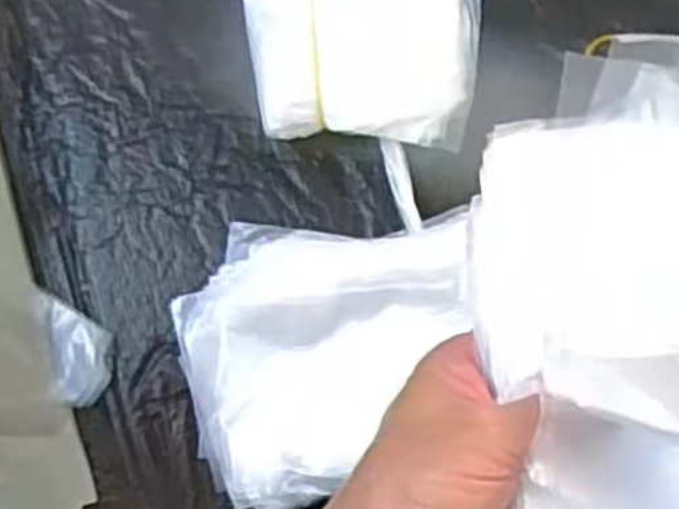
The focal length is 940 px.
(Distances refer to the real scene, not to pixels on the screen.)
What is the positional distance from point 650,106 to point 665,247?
4.5cm

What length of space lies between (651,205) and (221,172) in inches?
8.55

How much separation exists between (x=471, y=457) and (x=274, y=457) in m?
0.12

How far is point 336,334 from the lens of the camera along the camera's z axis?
15.10 inches

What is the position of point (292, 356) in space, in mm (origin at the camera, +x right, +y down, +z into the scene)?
(-17, 43, 385)

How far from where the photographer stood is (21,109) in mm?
441

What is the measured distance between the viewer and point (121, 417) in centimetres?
42.4

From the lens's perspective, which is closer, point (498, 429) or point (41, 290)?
point (498, 429)

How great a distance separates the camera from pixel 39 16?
0.45m

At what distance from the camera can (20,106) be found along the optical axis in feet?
1.45

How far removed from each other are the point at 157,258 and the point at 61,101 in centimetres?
7.9

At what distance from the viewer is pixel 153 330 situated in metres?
0.43

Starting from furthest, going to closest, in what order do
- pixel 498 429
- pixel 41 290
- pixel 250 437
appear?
pixel 41 290 → pixel 250 437 → pixel 498 429

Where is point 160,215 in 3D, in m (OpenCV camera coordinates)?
(-0.076, -0.015, 0.434)

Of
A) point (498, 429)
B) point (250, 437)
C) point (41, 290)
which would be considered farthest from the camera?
point (41, 290)

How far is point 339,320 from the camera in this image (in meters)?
0.38

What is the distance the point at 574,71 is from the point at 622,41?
0.056ft

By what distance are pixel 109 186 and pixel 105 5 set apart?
0.08 m

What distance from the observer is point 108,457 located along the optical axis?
1.389ft

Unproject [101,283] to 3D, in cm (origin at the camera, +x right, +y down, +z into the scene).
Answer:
(-10.1, 1.5, 43.0)

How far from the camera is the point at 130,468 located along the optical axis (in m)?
0.42
